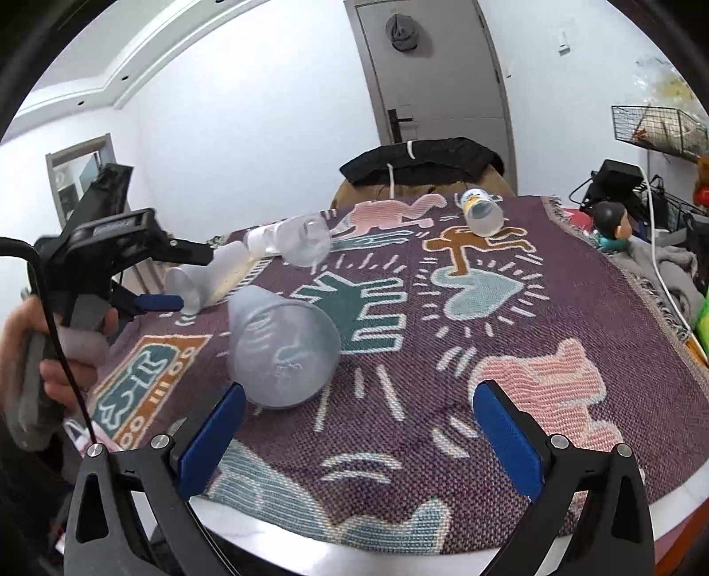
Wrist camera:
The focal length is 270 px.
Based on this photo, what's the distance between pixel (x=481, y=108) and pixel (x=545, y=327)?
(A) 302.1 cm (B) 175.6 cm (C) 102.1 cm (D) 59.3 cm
B
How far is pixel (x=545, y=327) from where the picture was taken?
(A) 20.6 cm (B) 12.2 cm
A
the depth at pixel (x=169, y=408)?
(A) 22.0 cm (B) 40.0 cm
A
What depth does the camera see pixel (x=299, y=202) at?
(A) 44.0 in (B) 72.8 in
B
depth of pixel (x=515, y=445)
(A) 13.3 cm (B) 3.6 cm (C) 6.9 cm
C
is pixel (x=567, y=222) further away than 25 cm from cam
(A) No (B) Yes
B
